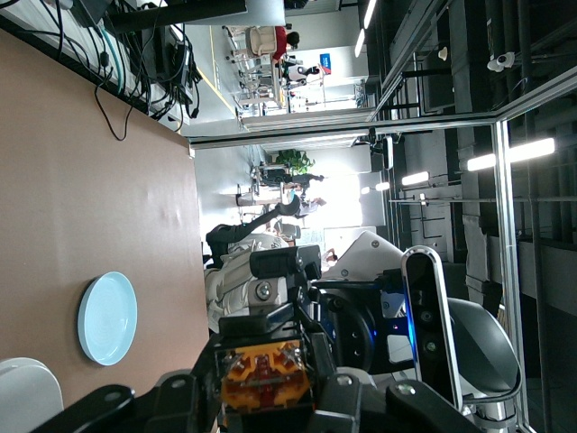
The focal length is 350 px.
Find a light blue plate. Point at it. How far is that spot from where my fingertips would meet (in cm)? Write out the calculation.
Where the fingertips would meet: pixel (269, 352), depth ~ 16.4 cm
Light blue plate: pixel (106, 315), depth ~ 71.5 cm
Ahead = object depth - fingertip depth = 71.5 - 16.4 = 55.1 cm
Right of the fingertips ~ -37.0 cm
Down from the fingertips ~ 13.3 cm
Straight-line distance = sqrt(ahead**2 + right**2 + down**2) = sqrt(55.1**2 + (-37.0)**2 + 13.3**2) = 67.7 cm
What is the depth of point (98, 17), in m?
0.758
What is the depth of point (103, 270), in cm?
74.0
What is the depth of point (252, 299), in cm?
17.8
